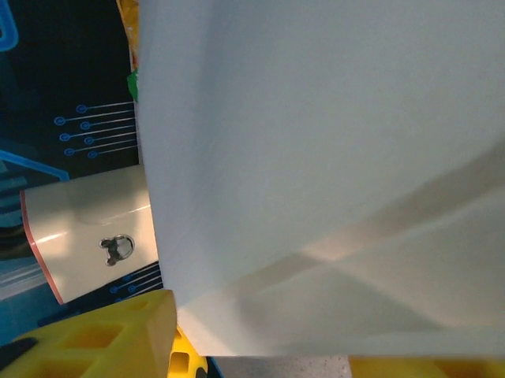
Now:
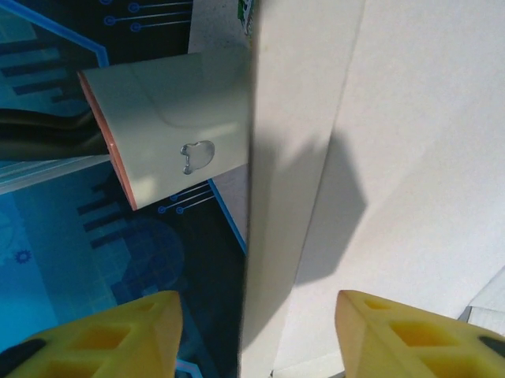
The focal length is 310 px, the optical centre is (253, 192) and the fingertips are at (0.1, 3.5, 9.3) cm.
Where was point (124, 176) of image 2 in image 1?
[46, 272]
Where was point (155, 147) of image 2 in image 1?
[73, 243]
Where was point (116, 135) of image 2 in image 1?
[37, 236]
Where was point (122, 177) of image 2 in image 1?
[45, 273]
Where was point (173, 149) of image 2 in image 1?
[90, 244]
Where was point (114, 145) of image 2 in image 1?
[35, 244]
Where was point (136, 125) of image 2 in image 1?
[55, 227]
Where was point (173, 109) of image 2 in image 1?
[90, 210]
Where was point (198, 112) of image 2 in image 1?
[112, 210]
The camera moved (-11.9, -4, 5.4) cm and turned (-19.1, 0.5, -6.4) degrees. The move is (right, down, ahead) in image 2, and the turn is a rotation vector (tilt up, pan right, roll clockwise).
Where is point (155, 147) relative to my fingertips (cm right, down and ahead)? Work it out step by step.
In image 1: (73, 243)
Lens distortion: small
Corrected for the turn = (73, 243) rotated by (19.1, -0.5, 6.4) degrees = (68, 118)
Parallax in x = 68 − 155 = -87 px
Pixels from centre = 68 − 253 = -185 px
Depth = (focal length × move right − pixels from centre × move ahead) / parallax = (310 × (-11.9) − (-185) × 5.4) / (-87) = (-3689 − (-999)) / (-87) = -2690 / (-87) = 30.9 cm
Right of the camera = (x − centre x) × depth / focal length = (155 − 253) × 30.9 / 310 = -9.8 cm
Down from the camera = (y − centre y) × depth / focal length = (147 − 192) × 30.9 / 310 = -4.5 cm
Offset = (right, down, depth) − fingertips = (-9.8, -4.5, 30.9) − (0.1, 3.5, 9.3) = (-9.9, -8.0, 21.6) cm
Would closing now pinch that exact spot? no
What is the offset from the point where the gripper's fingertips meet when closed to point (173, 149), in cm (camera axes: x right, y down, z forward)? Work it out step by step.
In image 1: (90, 244)
Lens distortion: small
Corrected for the turn = (90, 244) rotated by (19.1, -0.5, 6.4) degrees = (86, 121)
Parallax in x = 86 − 173 = -87 px
Pixels from centre = 86 − 253 = -167 px
Depth = (focal length × move right − pixels from centre × move ahead) / parallax = (310 × (-11.9) − (-167) × 5.4) / (-87) = (-3689 − (-901.8)) / (-87) = -2787.2 / (-87) = 32.0 cm
Right of the camera = (x − centre x) × depth / focal length = (173 − 253) × 32.0 / 310 = -8.3 cm
Down from the camera = (y − centre y) × depth / focal length = (149 − 192) × 32.0 / 310 = -4.4 cm
Offset = (right, down, depth) − fingertips = (-8.3, -4.4, 32.0) − (0.1, 3.5, 9.3) = (-8.4, -7.9, 22.7) cm
Would closing now pinch that exact spot? no
